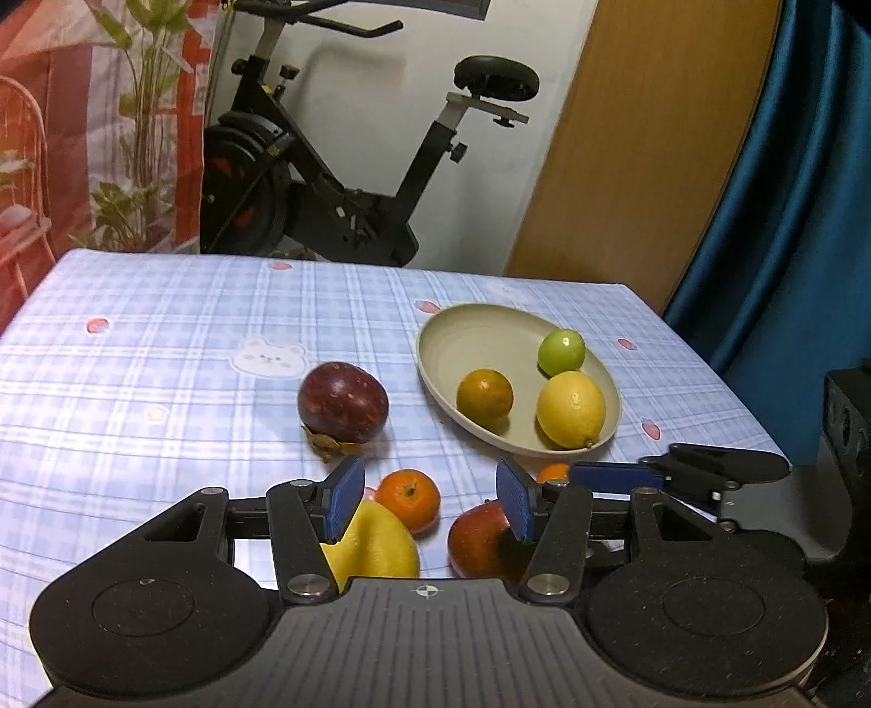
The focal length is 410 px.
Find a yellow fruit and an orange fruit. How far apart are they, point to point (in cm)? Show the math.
Yellow fruit: pixel (570, 409), depth ≈ 28.7 cm
Orange fruit: pixel (406, 493), depth ≈ 22.4 cm
Gap in the image plane ≈ 12.4 cm
Depth gap = 28.7 - 22.4 = 6.3 cm
Straight-line distance = √(gap in the image plane² + depth gap²) = √(12.4² + 6.3²) = 13.9 cm
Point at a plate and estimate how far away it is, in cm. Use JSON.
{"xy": [461, 340], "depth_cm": 39.0}
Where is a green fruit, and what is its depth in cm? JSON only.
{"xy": [560, 352], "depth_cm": 36.2}
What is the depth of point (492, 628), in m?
0.048
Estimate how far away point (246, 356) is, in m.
0.318
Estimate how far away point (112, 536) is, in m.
0.173
